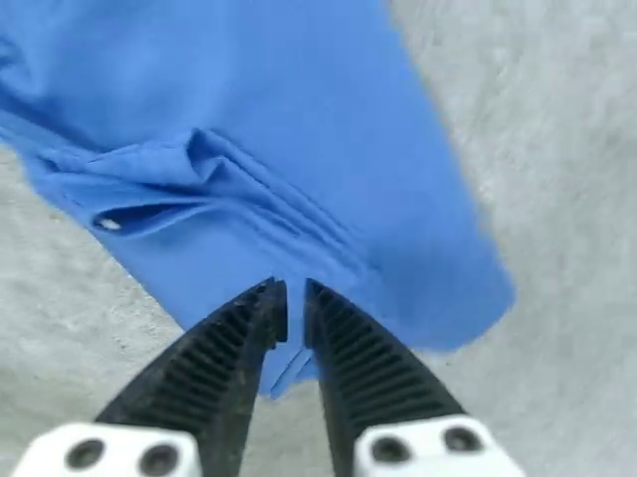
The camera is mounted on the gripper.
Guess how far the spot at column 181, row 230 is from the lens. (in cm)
About 18.3 cm.

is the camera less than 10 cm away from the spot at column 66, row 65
No

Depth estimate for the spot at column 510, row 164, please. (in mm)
Approximately 188 mm.

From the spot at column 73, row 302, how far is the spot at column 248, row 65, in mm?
Estimated: 127 mm.

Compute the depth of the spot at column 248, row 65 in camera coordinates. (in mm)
The spot at column 248, row 65 sits about 164 mm away.

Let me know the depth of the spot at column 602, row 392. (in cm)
24.7 cm or so.

